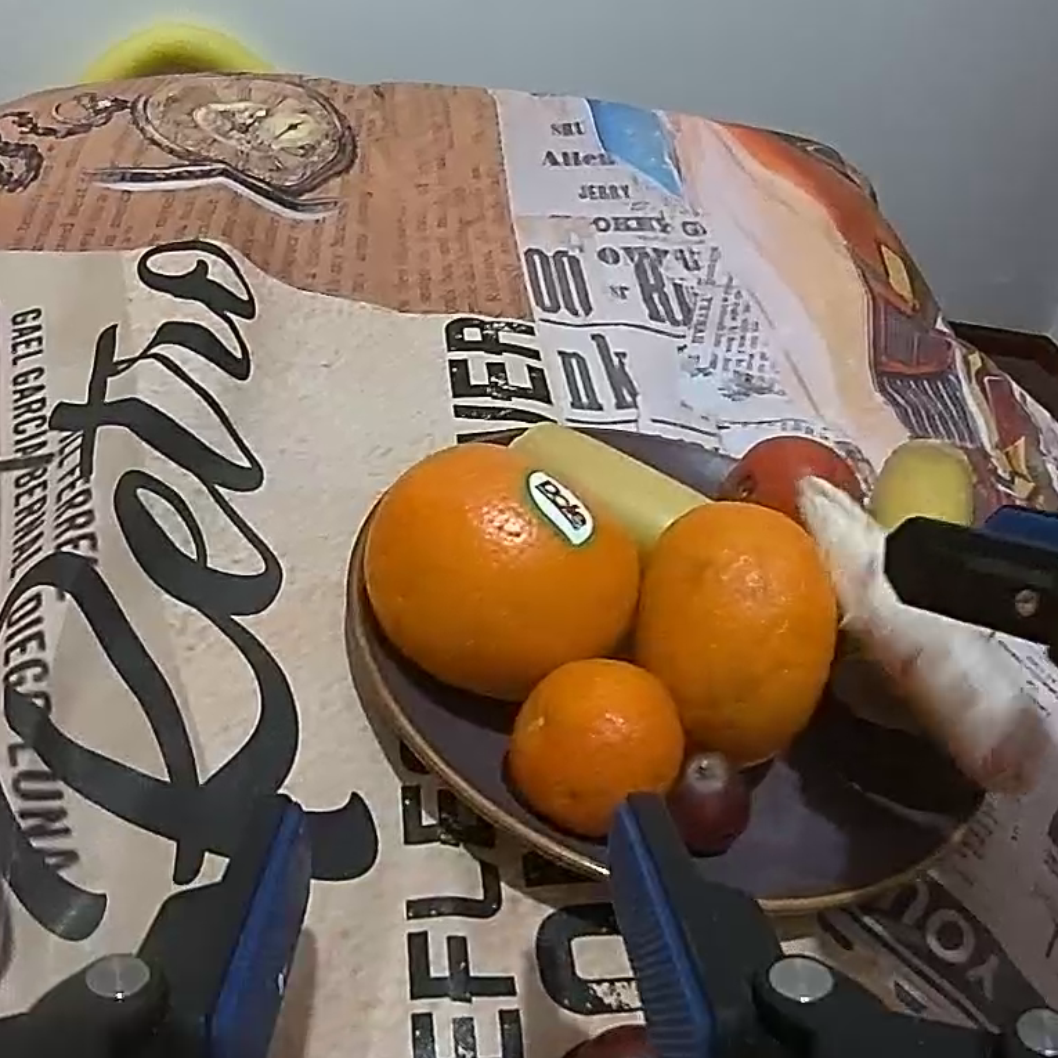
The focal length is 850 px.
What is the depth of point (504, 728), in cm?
20.7
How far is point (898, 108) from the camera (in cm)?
125.1
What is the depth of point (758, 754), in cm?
18.6
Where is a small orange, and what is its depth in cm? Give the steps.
Pixel: (596, 735)
Edge pixels: (520, 794), (665, 690)
Size in the image = √((665 - 520)² + (794 - 690)²) = 178 px
Actual size ≈ 3.6 cm
Distance = focal length × actual size / size in the image = 850 × 3.6 / 178 = 17.2 cm
